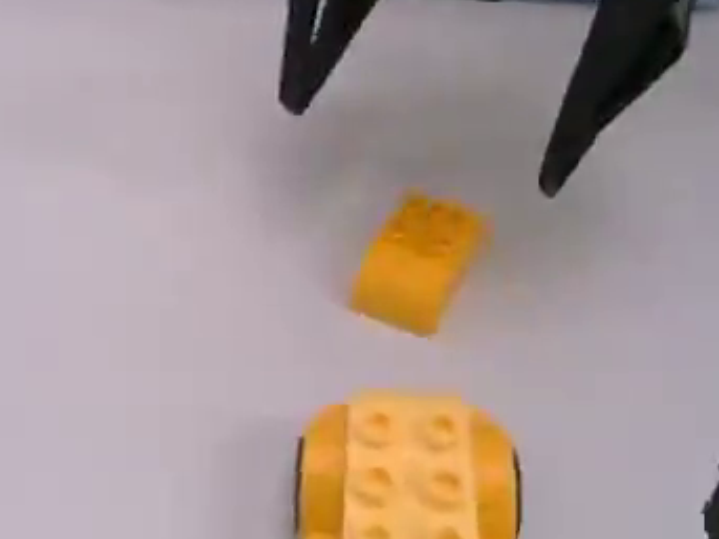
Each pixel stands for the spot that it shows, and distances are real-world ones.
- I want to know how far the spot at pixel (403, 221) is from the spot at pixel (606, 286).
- 0.079 m.
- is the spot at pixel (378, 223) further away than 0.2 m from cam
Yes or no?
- Yes.
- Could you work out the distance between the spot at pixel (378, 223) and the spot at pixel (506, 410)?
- 0.100 m.
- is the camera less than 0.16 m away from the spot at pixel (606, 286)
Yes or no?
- No.
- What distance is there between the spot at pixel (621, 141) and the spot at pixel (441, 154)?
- 0.084 m.
